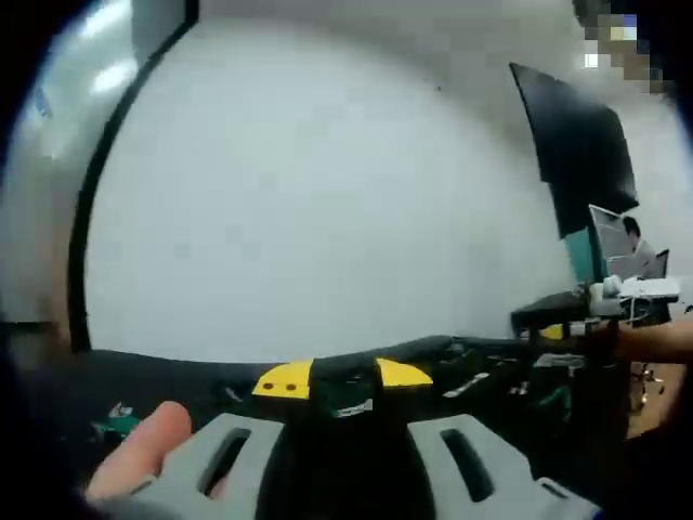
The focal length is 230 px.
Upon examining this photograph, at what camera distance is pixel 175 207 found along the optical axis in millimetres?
490

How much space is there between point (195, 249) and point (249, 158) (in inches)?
12.43

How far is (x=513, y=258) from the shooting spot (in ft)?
3.950

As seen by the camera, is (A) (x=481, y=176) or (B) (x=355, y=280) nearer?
(B) (x=355, y=280)

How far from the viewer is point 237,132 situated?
1.942 feet

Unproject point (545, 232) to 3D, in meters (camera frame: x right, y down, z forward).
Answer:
(1.901, -0.271, 1.642)

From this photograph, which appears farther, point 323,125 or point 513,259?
point 513,259

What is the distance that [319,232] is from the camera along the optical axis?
680 mm

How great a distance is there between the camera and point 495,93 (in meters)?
1.345

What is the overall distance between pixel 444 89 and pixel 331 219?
1433mm

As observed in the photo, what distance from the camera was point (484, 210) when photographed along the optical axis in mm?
1107

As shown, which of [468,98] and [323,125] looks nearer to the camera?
[323,125]

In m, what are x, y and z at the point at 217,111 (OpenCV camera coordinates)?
(-0.458, -0.508, 0.560)

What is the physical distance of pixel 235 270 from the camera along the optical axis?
55.6 cm

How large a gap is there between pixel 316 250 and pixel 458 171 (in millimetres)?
887

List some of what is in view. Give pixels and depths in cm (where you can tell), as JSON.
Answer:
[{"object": "dark monitor", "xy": [580, 152]}, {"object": "toolbox", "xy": [487, 375], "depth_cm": 28.8}]

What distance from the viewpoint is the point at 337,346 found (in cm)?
65.1

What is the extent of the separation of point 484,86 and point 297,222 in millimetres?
2033
